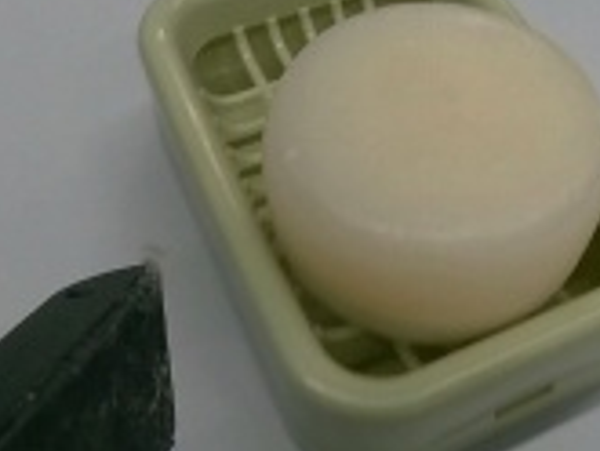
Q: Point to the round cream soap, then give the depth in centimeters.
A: (434, 161), 14 cm
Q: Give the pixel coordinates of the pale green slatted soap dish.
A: (180, 27)
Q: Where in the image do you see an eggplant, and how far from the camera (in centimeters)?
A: There isn't an eggplant in this view.
